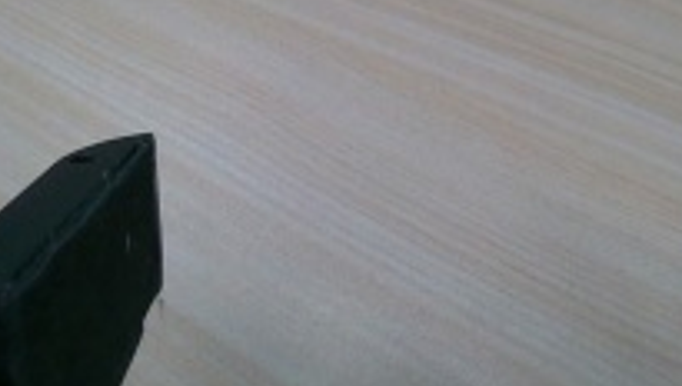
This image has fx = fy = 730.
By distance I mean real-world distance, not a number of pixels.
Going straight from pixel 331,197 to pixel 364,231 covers 1.1 cm.
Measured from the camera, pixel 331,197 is 16.1 cm away.
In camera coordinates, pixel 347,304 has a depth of 14.7 cm.
